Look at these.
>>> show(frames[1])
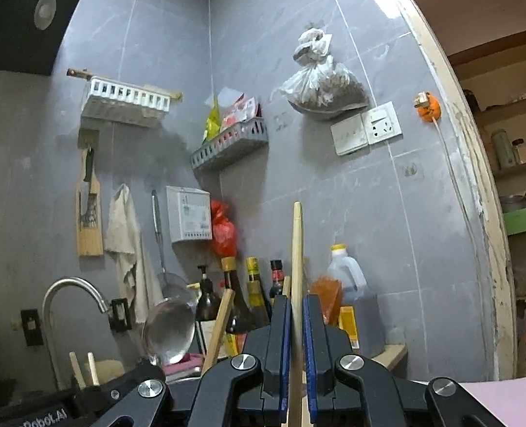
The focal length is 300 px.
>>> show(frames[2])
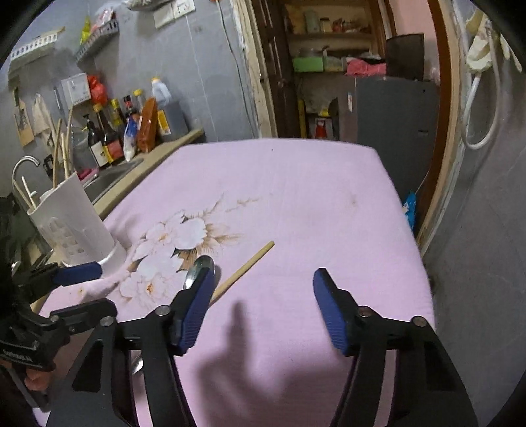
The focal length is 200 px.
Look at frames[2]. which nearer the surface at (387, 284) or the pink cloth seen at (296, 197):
the surface at (387, 284)
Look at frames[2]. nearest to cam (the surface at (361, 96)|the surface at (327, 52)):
the surface at (361, 96)
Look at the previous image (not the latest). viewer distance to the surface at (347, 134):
686mm
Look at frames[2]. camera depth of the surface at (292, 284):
159mm
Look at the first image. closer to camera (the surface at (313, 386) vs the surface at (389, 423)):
the surface at (389, 423)
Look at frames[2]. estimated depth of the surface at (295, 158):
323mm
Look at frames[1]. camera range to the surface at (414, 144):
582mm
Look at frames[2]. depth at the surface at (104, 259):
194mm
